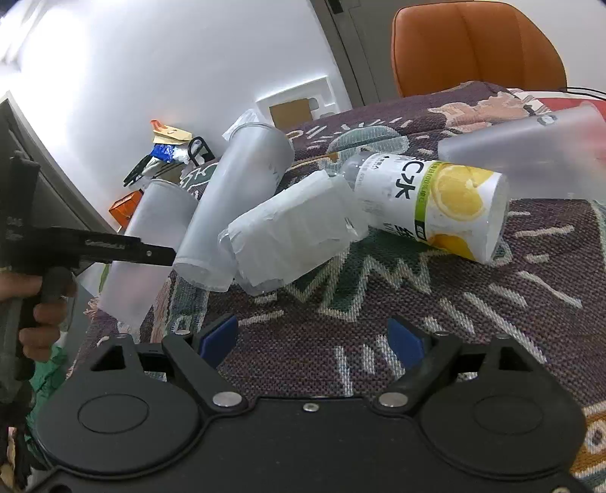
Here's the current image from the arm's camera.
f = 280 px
The depth of the lemon-label bottle seen at (435,197) is 155 mm.
Seen from the camera, the spot at (265,169) lies at a depth of 277 mm.
The distance from the spot at (384,29) to the lemon-label bottle seen at (435,197) is 1482 mm.
